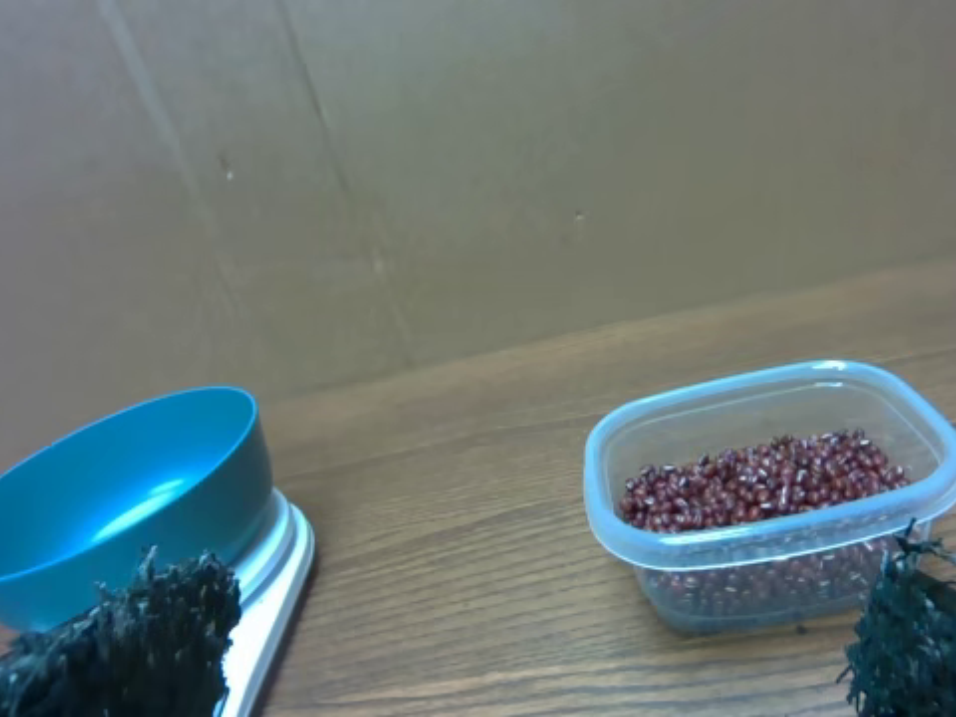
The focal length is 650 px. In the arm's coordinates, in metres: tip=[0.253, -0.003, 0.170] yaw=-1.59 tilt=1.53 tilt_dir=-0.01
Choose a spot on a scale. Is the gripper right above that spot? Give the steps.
Scale: pixel (271, 566)
Going straight down, the gripper lands: below the image
Error right in the image ~ -0.203 m
Error up in the image ~ 0.200 m
Image right, in the arm's axes = (cos(yaw), sin(yaw)) = (cos(-1.59), sin(-1.59)) = (-0.019, -1.000)
Image up, in the arm's axes = (-sin(yaw), cos(yaw)) = (1.000, -0.019)
Move = error right * image right + error up * image up = -0.203 * (-0.019, -1.000) + 0.200 * (1.000, -0.019) = (0.204, 0.199) m
Target = tip + move = (0.253, -0.003) + (0.204, 0.199) = (0.457, 0.196) m
Distance to move = sqrt(0.204**2 + 0.199**2) = 0.285 m
Lined up (within 0.02 m)? 0.285 >= 0.02, so no
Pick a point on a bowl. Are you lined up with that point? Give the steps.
Bowl: pixel (785, 568)
Going straight down, the gripper lands: below the image
Error right in the image ~ 0.063 m
Error up in the image ~ 0.126 m
Image right, in the arm's axes = (cos(yaw), sin(yaw)) = (cos(-1.59), sin(-1.59)) = (-0.019, -1.000)
Image up, in the arm's axes = (-sin(yaw), cos(yaw)) = (1.000, -0.019)
Move = error right * image right + error up * image up = 0.063 * (-0.019, -1.000) + 0.126 * (1.000, -0.019) = (0.125, -0.065) m
Target = tip + move = (0.253, -0.003) + (0.125, -0.065) = (0.378, -0.068) m
Distance to move = sqrt(0.125**2 + (-0.065)**2) = 0.141 m
Lined up (within 0.02 m)? 0.141 >= 0.02, so no
